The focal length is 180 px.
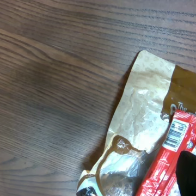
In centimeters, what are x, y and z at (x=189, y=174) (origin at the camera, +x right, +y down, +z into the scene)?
(4.3, 3.7, 8.8)

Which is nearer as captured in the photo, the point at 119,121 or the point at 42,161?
the point at 119,121

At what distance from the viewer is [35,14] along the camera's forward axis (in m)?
0.191

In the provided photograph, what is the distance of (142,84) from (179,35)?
0.211ft

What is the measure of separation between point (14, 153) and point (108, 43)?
0.192 m

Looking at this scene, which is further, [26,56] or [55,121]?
[55,121]

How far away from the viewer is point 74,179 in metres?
0.248

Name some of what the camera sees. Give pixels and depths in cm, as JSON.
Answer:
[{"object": "barcode", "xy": [175, 146], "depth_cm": 19.0}]

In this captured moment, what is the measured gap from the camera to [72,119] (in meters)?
0.224

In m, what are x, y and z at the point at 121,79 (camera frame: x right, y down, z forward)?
(0.027, -0.022, 0.211)

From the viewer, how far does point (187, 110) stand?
0.206 m

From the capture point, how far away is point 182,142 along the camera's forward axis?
0.189 metres

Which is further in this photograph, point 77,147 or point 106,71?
point 77,147

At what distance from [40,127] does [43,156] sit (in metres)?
0.044

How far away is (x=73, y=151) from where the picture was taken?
23.6 cm

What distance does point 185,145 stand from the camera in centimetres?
18.9

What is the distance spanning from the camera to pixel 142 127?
0.200 m
